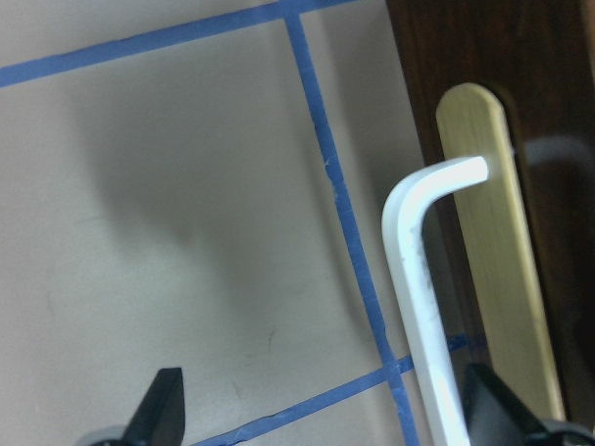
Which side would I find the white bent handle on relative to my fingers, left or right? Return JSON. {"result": "right"}
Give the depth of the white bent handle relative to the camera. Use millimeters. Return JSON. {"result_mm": 183}
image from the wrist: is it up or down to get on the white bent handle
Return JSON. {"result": "up"}
